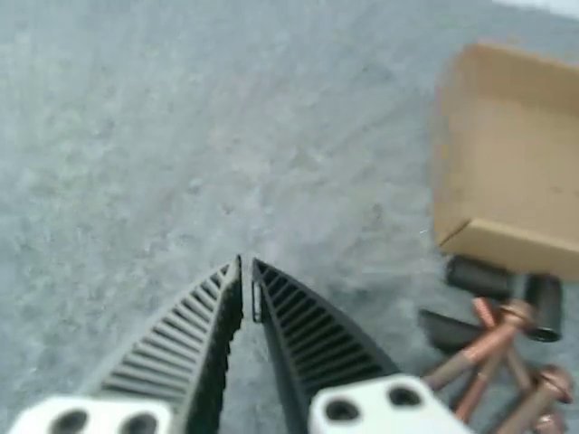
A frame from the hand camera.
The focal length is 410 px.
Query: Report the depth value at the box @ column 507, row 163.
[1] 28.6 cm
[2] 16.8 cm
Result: [1] 28.6 cm
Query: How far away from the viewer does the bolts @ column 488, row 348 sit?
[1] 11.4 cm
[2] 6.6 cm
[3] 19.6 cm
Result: [3] 19.6 cm
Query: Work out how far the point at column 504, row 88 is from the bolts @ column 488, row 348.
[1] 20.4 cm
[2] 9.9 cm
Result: [1] 20.4 cm
